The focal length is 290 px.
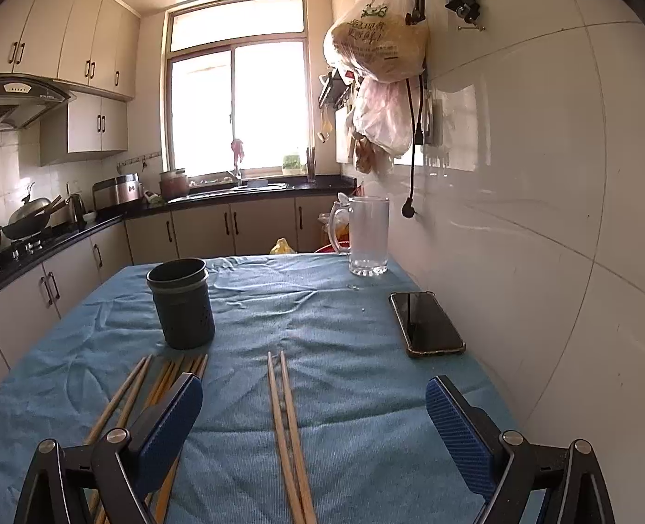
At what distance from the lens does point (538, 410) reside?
28.3 centimetres

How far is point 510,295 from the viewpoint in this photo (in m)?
0.387

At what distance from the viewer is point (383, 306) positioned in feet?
1.441

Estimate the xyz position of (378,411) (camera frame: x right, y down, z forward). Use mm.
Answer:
(55, 141, 241)

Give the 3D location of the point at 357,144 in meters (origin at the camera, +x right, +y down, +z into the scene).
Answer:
(0.144, -0.485, 1.096)

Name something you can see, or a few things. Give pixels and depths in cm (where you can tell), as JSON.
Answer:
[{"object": "tiled wall", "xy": [551, 253], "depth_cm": 29.3}, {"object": "glass mug", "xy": [368, 235]}, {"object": "black phone", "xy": [426, 323], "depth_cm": 37.3}]

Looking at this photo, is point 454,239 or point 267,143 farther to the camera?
point 267,143

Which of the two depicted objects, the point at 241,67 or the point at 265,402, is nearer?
the point at 265,402

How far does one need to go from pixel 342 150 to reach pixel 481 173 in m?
1.401

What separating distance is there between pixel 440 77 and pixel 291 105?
5.577ft

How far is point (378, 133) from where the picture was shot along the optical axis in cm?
73.7

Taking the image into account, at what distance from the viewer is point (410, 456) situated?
187 millimetres

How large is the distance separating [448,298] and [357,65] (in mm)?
612

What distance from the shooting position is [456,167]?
1.742ft

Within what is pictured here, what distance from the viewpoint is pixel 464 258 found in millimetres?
529

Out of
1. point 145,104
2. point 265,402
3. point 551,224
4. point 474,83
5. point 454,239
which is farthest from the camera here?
point 145,104

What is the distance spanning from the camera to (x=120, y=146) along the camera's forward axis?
1.668 m

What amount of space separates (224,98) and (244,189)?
3.194 feet
